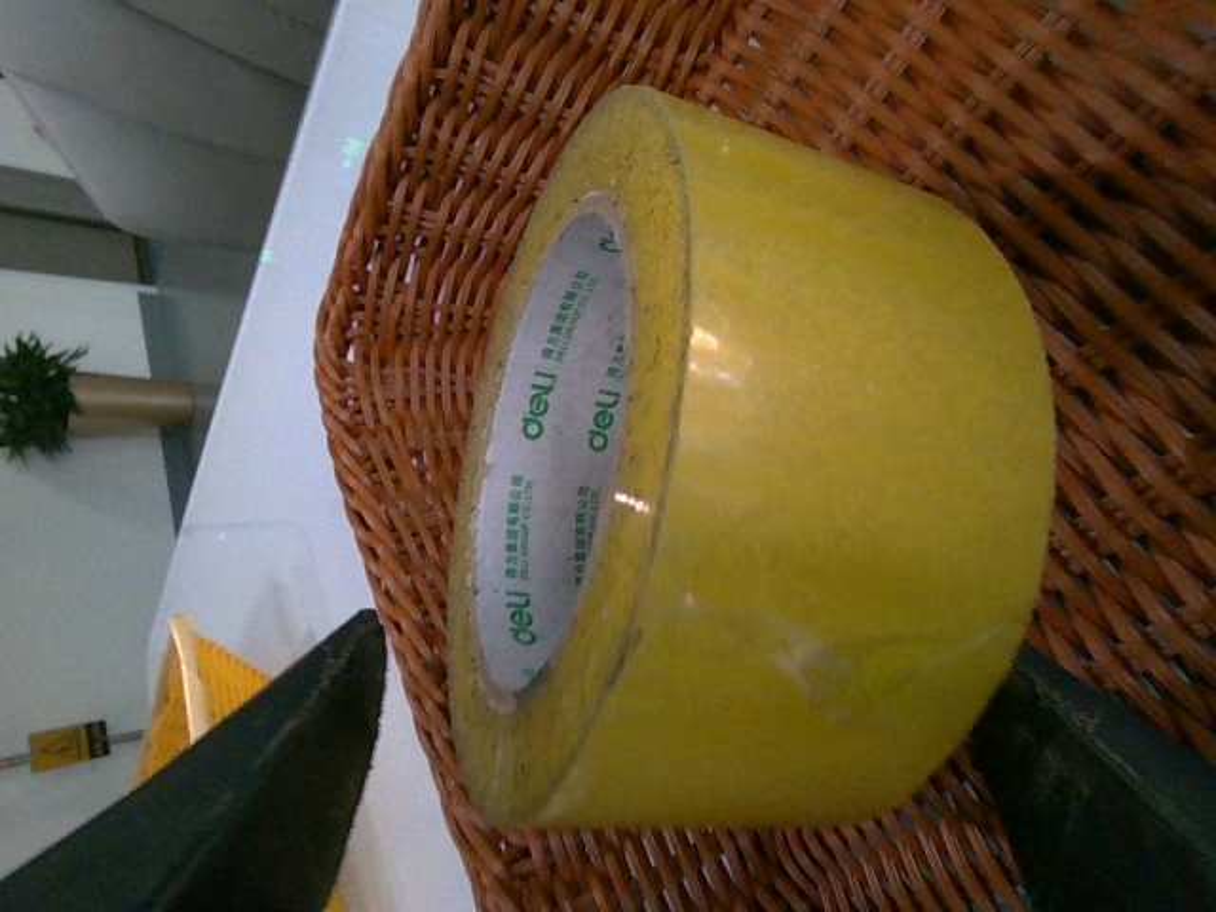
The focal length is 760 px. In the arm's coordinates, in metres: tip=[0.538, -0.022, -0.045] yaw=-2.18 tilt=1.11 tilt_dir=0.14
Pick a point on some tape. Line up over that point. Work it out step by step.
Tape: at (798, 475)
Going straight down, the gripper lands at: (667, 634)
Gap right in the image ≈ 0.033 m
Gap up in the image ≈ 0.016 m
Image right, in the arm's axes = (cos(yaw), sin(yaw)) = (cos(-2.18), sin(-2.18)) = (-0.572, -0.820)
Image up, in the arm's axes = (-sin(yaw), cos(yaw)) = (0.820, -0.572)
Move = gap right × image right + gap up × image up = 0.033 × (-0.572, -0.820) + 0.016 × (0.820, -0.572) = (-0.006, -0.036) m
New position = tip + move = (0.538, -0.022) + (-0.006, -0.036) = (0.532, -0.058) m
Length of the move = √((-0.006)² + (-0.036)²) = 0.036 m
Already lined up (within 0.02 m)? 0.036 ≥ 0.02, so no
